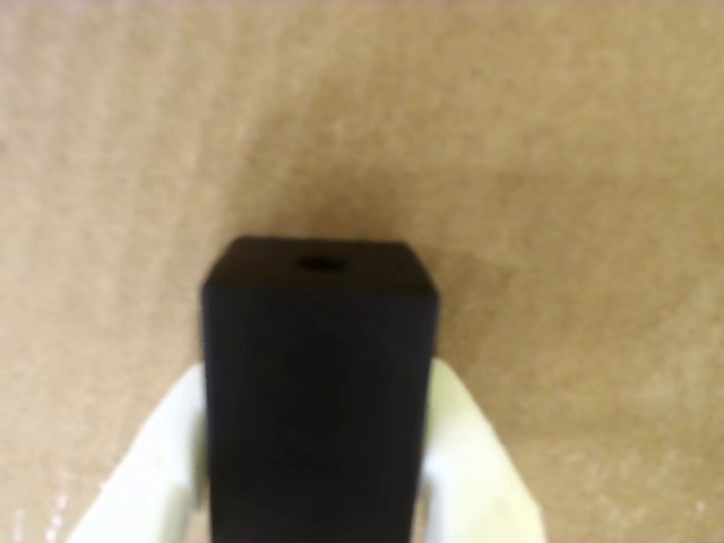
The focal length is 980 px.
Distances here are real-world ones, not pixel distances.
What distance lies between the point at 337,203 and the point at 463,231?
0.039 ft

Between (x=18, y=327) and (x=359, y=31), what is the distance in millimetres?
40

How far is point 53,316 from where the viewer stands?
0.09 metres

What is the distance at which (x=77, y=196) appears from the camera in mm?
83

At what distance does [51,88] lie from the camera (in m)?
0.08

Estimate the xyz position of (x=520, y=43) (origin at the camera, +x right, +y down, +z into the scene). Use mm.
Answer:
(13, -18, 82)

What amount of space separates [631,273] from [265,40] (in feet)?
0.13

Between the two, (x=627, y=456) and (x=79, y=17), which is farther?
(x=627, y=456)

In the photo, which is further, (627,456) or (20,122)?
(627,456)

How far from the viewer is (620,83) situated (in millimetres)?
84

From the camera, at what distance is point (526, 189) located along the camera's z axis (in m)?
0.09

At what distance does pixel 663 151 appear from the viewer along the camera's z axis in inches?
3.43

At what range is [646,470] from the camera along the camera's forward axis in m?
0.10

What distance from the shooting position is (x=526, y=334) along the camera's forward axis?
0.308ft

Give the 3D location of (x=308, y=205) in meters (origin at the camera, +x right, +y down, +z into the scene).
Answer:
(-0.005, -0.005, 0.086)

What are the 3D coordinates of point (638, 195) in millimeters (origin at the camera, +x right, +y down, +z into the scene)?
(25, -6, 89)

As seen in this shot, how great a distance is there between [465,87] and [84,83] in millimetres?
32

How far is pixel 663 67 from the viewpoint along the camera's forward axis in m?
0.08
